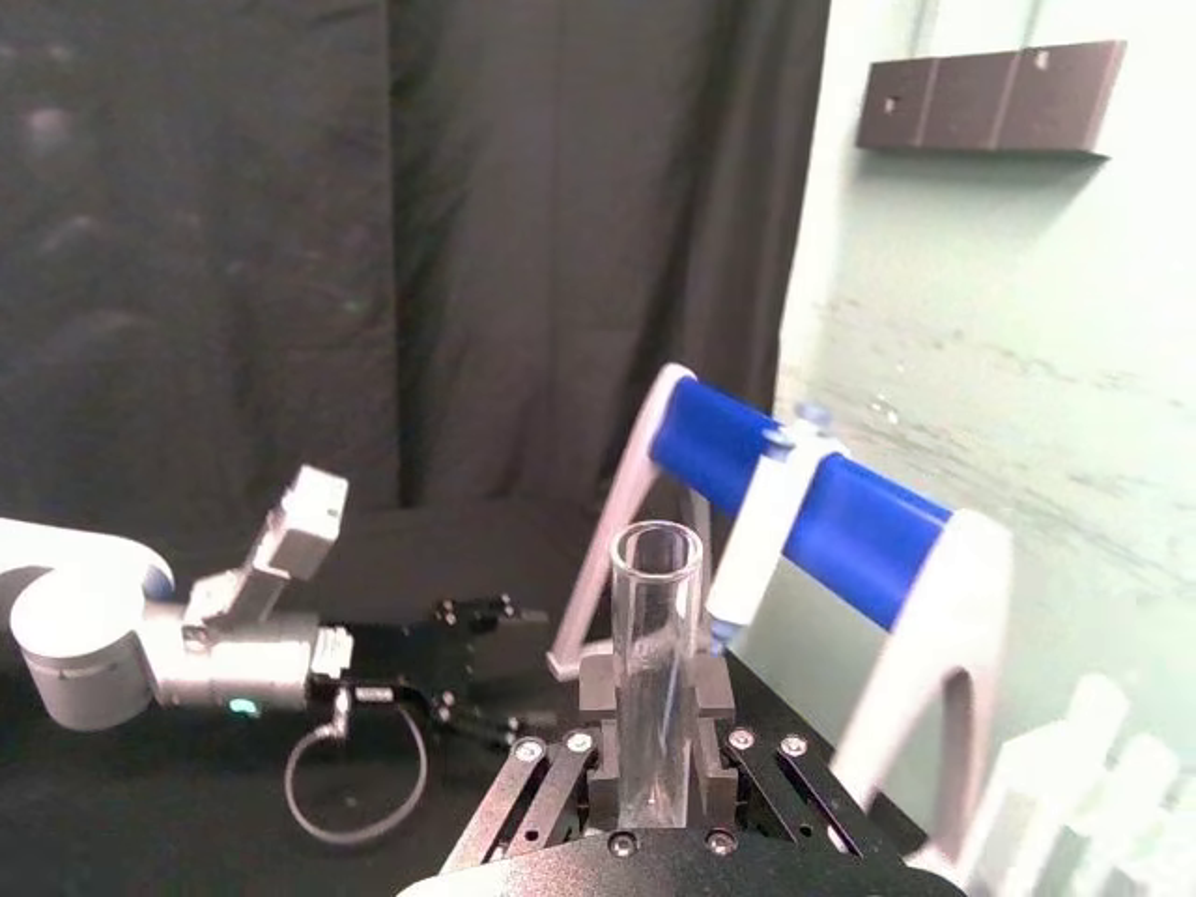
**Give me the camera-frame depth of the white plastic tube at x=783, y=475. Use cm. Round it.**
The depth is 42 cm.

